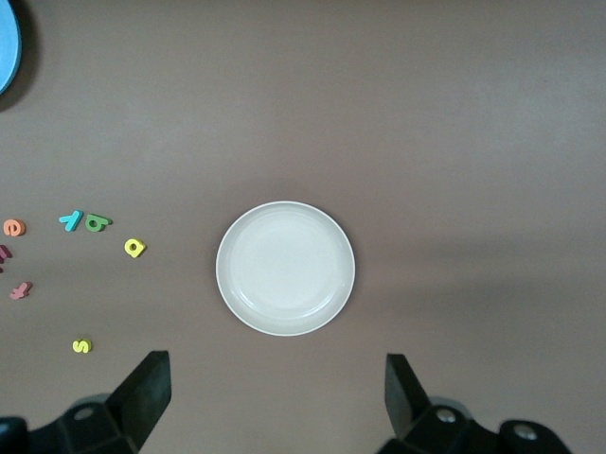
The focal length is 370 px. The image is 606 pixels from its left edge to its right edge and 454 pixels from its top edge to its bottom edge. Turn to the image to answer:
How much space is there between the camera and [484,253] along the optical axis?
1.766 feet

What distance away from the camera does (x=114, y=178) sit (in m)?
0.532

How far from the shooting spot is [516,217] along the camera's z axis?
52.9cm

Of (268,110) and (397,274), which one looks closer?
(268,110)

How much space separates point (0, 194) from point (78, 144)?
0.144 meters

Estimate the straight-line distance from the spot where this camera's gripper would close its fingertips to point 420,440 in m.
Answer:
0.081

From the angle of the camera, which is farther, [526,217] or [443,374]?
[443,374]

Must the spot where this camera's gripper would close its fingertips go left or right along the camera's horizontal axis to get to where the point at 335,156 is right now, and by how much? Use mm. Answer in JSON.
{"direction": "right", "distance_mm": 54}

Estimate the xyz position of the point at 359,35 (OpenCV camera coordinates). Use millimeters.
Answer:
(73, -263, 496)

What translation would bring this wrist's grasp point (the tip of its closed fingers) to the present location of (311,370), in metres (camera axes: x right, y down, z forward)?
(0.020, 0.163, 0.409)

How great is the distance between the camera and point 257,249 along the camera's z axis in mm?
538

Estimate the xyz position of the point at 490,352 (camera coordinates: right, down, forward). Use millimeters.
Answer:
(286, 191, 560)

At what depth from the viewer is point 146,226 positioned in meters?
0.542

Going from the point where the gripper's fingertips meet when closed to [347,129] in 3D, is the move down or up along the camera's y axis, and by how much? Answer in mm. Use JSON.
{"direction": "up", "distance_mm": 200}

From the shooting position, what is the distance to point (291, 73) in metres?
0.505

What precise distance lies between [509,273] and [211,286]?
447 millimetres

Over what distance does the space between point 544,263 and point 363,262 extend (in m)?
0.270

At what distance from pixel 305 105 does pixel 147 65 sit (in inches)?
8.95

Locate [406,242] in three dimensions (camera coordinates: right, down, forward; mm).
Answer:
(149, 21, 538)

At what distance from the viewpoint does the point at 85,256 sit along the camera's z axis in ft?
1.809

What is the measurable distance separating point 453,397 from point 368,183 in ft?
1.196

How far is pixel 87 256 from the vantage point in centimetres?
55.1

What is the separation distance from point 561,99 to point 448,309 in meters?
0.336

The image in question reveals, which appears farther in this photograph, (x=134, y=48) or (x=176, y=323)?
(x=176, y=323)

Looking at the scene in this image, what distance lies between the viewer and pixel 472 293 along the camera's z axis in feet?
1.796
